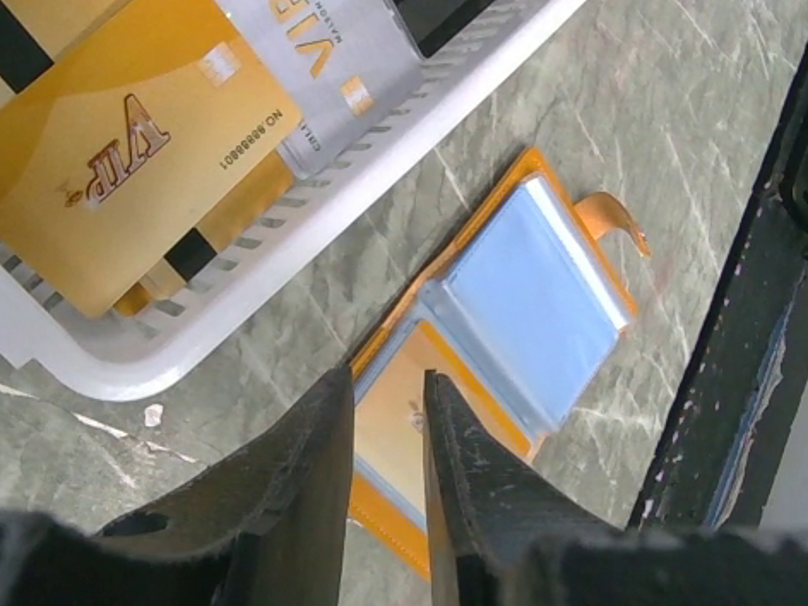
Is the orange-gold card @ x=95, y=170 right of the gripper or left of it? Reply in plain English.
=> Left, as far as I can tell.
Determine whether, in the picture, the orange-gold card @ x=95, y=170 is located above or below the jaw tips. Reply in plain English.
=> In the picture, the orange-gold card @ x=95, y=170 is above the jaw tips.
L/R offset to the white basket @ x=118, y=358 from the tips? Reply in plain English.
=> About 7.0 centimetres left.
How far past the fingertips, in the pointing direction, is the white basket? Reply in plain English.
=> Roughly 2.5 centimetres ahead of the tips.
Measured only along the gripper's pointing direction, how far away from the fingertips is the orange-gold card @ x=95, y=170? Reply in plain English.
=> Approximately 6.6 centimetres.
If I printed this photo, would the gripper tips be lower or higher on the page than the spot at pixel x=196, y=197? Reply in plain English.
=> In the photo, the gripper tips appear lower than the spot at pixel x=196, y=197.
